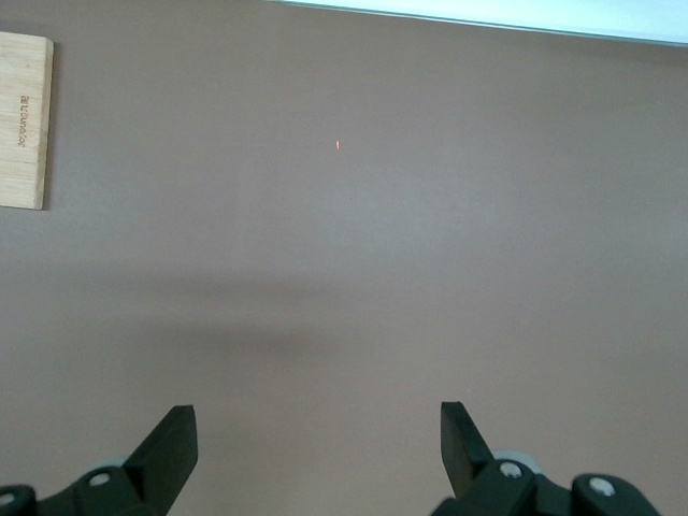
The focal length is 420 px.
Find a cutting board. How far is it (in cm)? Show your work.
Pixel: (25, 54)
Edge pixels: (26, 36), (26, 208)
Size in pixels = 208 - 36 = 172 px
Real size ≈ 23.7 cm
Distance = focal length × real size / size in pixels = 420 × 23.7 / 172 = 57.9 cm
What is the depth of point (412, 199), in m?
0.603
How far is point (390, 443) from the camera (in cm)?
61.4
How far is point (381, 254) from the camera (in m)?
0.605
